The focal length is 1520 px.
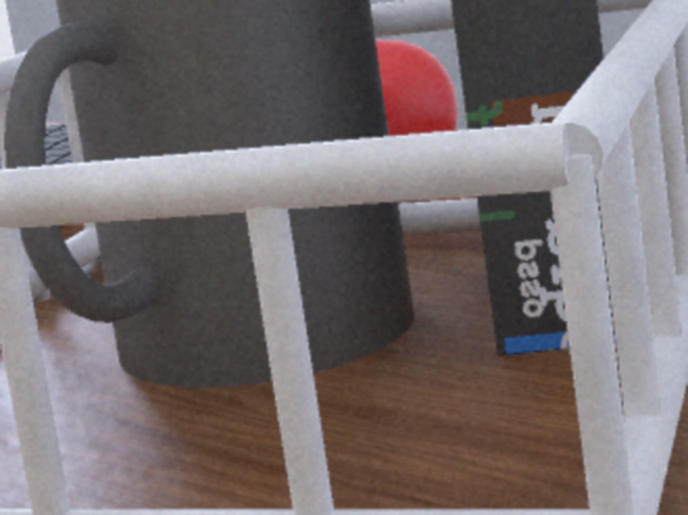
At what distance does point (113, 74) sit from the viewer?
38.7cm

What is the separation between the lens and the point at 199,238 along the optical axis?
1.282 feet

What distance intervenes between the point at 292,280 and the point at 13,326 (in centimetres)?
5.7

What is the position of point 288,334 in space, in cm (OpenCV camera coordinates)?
(-1.0, 1.4, 27.3)

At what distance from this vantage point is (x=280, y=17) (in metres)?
0.38

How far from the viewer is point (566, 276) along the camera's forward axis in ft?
0.84

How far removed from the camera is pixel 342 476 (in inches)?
13.10

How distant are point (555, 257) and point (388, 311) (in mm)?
53

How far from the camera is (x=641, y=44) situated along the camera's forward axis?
329 mm

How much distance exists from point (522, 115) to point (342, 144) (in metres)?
0.12

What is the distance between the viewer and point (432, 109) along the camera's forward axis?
1.938 feet

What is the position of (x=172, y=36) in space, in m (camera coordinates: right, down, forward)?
(-0.043, -0.055, 0.377)

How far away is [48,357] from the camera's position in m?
0.45
